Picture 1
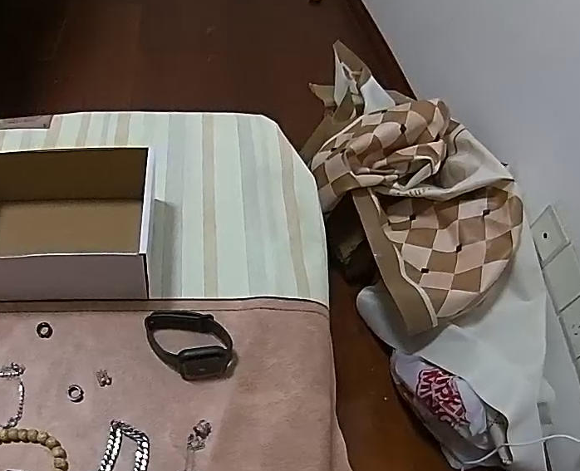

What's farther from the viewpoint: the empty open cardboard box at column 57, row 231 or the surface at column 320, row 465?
empty open cardboard box at column 57, row 231
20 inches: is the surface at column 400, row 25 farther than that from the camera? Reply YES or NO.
YES
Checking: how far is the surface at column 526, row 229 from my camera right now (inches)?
33.6
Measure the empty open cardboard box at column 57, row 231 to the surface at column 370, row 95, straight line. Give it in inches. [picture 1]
29.7
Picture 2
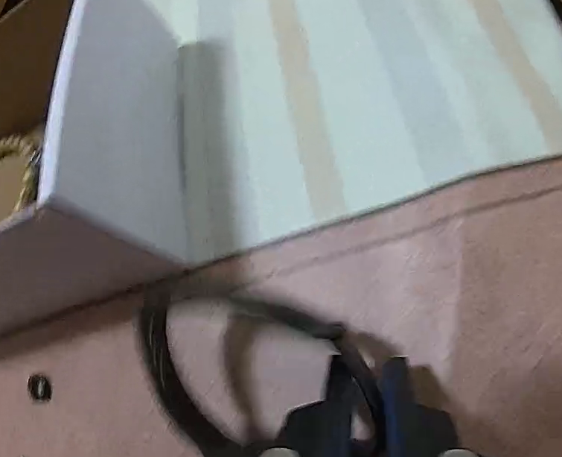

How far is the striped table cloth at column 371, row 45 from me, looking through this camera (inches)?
6.6
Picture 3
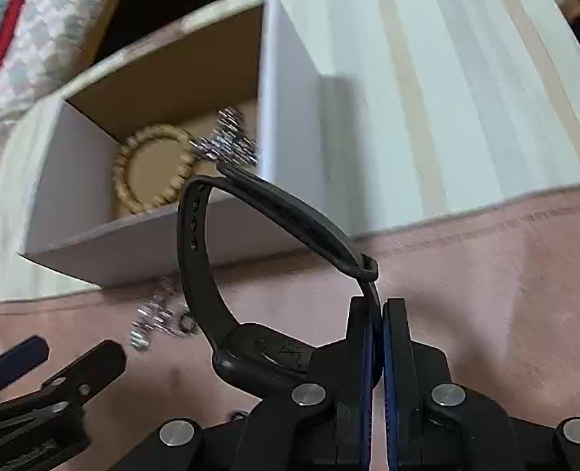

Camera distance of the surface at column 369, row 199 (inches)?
8.4
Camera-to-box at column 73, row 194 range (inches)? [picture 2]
4.4
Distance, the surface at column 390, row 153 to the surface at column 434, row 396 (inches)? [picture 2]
3.2
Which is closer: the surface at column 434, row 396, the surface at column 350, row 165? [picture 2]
surface at column 434, row 396
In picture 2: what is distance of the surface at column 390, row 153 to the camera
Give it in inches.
5.9
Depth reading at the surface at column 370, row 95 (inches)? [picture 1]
40.7
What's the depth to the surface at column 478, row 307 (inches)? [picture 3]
6.8
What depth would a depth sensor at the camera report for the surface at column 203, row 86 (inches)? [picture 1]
52.1
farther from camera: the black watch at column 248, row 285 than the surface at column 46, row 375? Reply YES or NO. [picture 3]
NO
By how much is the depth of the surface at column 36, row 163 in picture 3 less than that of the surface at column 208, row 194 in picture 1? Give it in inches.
4.9
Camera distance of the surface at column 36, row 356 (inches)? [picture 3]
9.2
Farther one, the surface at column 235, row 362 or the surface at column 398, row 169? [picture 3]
surface at column 398, row 169
